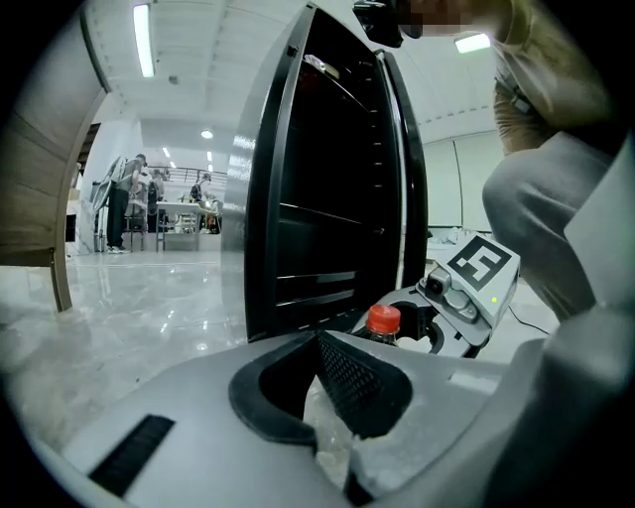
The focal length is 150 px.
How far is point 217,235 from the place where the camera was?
262.1 cm

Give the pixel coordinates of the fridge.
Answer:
(327,198)

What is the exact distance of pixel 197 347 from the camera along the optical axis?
23.8 centimetres

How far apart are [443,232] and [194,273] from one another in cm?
370.0

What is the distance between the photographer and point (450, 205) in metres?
2.351

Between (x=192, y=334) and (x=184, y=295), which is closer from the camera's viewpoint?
(x=192, y=334)

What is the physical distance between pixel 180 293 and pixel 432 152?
4.399m

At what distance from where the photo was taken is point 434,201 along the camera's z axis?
262.5 centimetres

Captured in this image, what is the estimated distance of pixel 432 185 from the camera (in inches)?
102.04

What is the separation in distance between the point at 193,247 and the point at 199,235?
0.253m

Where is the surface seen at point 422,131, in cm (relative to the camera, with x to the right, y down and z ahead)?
(229.3, -270.8, 227.5)

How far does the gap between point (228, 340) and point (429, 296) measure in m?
0.385

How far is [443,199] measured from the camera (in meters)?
2.464

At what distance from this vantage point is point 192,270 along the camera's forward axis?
0.852 metres

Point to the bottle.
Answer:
(385, 319)

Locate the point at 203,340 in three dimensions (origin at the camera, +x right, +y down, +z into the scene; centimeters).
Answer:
(-25.4, 19.2, 26.4)

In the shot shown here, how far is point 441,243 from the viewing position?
91.80 inches

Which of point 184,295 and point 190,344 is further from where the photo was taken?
point 184,295
